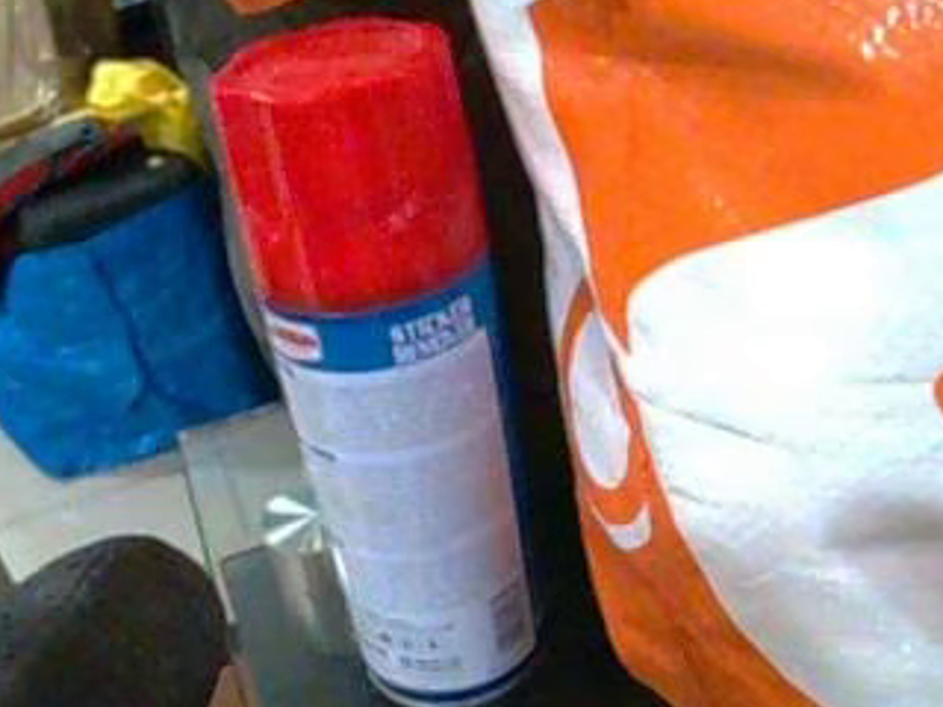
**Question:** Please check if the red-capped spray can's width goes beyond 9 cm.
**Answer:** No

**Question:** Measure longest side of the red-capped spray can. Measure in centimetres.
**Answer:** I make the red-capped spray can about 18.8 cm.

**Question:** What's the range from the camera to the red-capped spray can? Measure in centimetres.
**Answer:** I'd estimate 25.5 cm.

